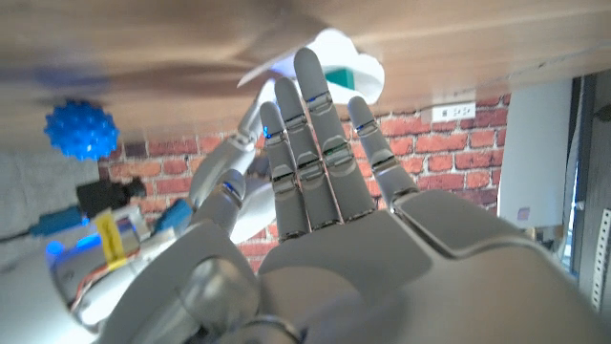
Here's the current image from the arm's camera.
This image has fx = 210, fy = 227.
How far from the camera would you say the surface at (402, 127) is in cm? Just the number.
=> 78.6
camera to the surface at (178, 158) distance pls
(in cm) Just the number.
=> 85.3
